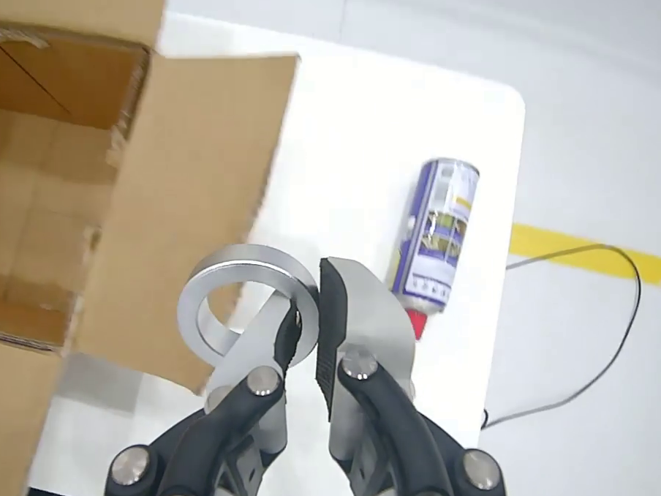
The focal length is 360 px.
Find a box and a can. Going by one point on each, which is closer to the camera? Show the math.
Box: pixel (205, 175), depth ~ 24.3 cm
Can: pixel (440, 230), depth ~ 37.3 cm
Depths: 24.3 < 37.3
Closer to the camera: box
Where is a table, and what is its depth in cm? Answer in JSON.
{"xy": [372, 122], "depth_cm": 44.6}
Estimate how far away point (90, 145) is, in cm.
41.3
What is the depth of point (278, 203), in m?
0.425
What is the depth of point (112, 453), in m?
0.384
